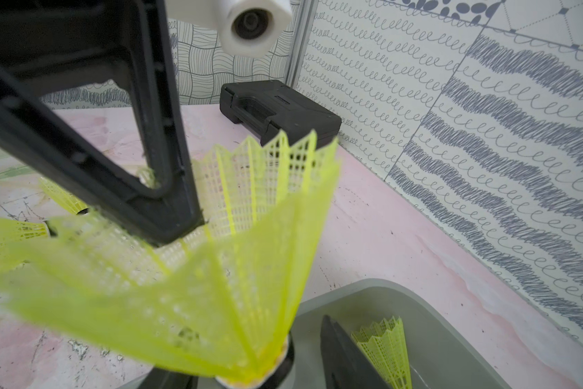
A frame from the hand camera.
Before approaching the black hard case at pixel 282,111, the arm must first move 4.4 cm right and 3.1 cm up.
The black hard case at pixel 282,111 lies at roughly 47.9 cm from the camera.
